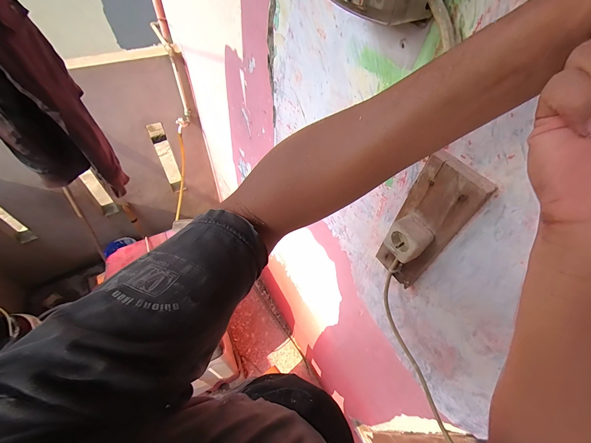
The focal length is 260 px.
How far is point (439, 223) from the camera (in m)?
0.44
